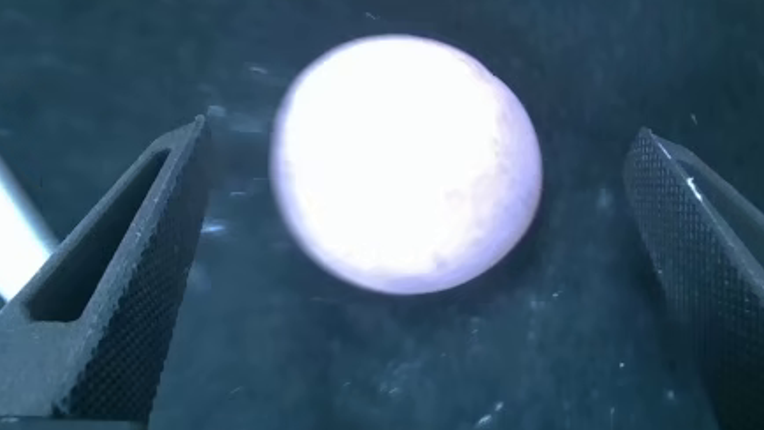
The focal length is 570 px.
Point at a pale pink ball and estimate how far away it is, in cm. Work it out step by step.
Location: (405, 150)
Opposite edges: (271, 164), (541, 164)
Apparent span = 541 - 271 = 270 px
Physical span: about 6.6 cm
Distance = focal length * physical span / apparent span = 570 * 6.6 / 270 = 13.9 cm
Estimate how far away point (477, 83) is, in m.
0.132
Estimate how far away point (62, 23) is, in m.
0.182
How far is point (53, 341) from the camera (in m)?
0.075
